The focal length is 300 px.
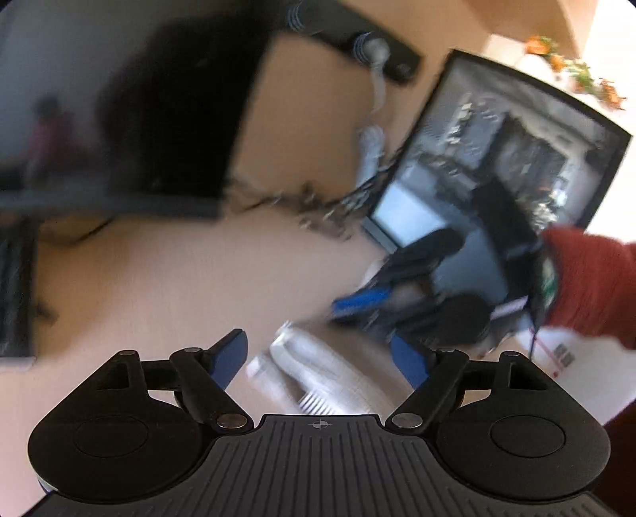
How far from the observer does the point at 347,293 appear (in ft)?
1.369

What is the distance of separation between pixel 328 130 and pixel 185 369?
1.703 ft

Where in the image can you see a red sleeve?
[588,286]

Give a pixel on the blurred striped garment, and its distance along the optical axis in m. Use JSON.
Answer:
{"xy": [314, 370], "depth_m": 0.246}

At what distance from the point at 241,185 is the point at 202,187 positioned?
0.799ft

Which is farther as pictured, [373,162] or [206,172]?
[373,162]

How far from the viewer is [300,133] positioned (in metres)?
0.495

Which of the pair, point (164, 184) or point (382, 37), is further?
point (382, 37)

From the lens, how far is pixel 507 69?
33.3 centimetres

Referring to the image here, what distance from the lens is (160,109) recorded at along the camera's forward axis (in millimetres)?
193

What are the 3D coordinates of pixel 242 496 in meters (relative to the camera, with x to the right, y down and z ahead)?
(-0.013, 0.040, 0.038)

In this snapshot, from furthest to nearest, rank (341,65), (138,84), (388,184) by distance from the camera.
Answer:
(388,184)
(341,65)
(138,84)

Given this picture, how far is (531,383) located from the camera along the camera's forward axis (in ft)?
0.227

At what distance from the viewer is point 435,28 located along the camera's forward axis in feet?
1.395

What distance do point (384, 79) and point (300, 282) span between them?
1.363 ft

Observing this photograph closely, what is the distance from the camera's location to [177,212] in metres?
0.254

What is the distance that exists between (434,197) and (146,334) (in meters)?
0.474

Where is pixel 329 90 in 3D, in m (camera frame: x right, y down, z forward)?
(0.016, -0.303, 0.458)

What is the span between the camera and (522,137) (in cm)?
35.5
